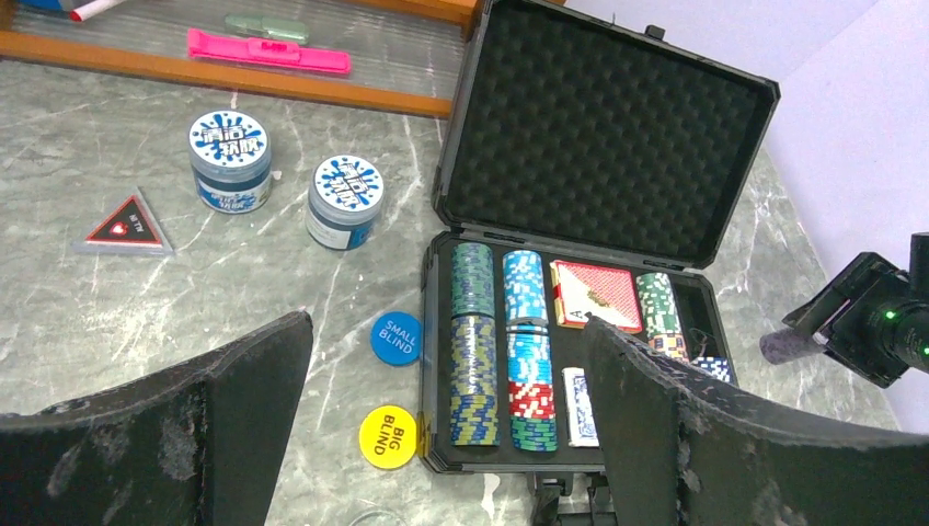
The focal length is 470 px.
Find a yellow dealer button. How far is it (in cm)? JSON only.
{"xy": [388, 426], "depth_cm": 39.9}
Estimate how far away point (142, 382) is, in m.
0.089
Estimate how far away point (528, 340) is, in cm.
40.9
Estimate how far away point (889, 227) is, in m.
0.695
